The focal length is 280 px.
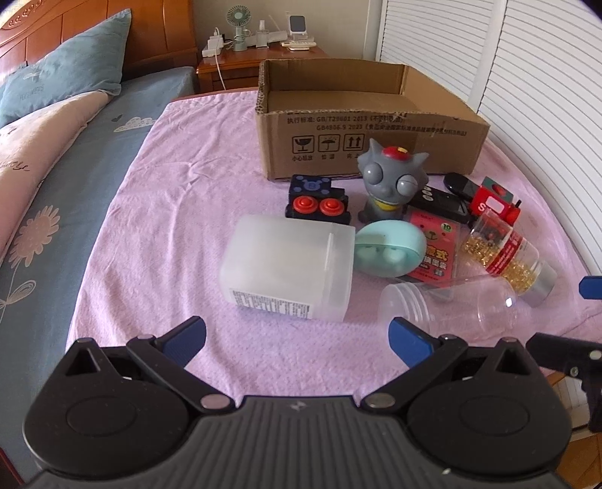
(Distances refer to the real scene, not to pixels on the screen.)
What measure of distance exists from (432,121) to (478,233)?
11.7 centimetres

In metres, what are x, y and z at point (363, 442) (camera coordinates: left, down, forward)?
(-0.012, 0.036, 0.044)

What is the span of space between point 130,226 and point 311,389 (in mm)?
222

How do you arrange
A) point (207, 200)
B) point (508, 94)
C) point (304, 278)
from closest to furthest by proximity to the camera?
point (304, 278)
point (207, 200)
point (508, 94)

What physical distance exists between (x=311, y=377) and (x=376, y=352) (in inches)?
1.83

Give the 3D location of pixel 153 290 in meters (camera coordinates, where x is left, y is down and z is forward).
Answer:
(0.115, 0.030, 0.200)

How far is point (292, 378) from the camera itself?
0.163 meters

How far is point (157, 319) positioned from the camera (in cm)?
18.5

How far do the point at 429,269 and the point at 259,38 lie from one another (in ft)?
3.732

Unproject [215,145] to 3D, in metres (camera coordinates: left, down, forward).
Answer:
(0.103, -0.133, 0.322)

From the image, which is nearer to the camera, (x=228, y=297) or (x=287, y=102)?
(x=228, y=297)

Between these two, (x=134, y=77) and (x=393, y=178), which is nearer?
(x=393, y=178)

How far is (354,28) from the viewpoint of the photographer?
1.005 m

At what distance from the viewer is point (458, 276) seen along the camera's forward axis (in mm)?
207

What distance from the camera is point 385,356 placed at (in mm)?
171

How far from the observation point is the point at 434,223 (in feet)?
0.760

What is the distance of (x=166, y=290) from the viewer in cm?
20.0

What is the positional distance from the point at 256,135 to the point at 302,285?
247mm

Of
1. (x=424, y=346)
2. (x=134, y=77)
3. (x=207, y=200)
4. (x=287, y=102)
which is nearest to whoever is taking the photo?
(x=424, y=346)

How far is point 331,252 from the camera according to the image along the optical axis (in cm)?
17.4

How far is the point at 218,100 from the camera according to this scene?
414mm

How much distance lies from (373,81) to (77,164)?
2.076 feet
